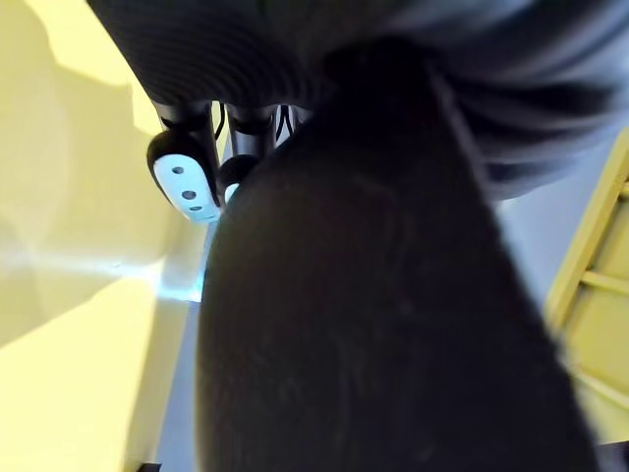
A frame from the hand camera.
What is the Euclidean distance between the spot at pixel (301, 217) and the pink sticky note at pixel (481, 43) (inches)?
I can't tell, because I don't see any pink sticky note.
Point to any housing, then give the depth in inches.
(373, 315), 2.2 in
